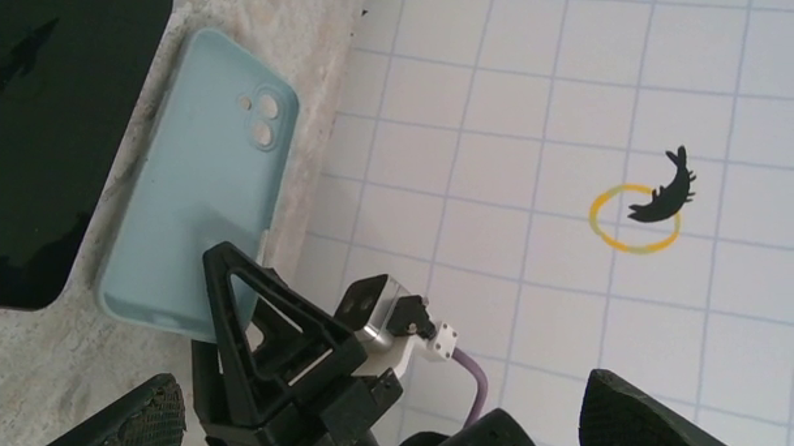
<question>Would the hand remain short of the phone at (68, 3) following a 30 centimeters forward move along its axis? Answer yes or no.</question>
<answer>no</answer>
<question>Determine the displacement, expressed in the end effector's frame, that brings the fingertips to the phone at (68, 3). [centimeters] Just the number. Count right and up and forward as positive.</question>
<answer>-10.8, 6.0, 12.1</answer>
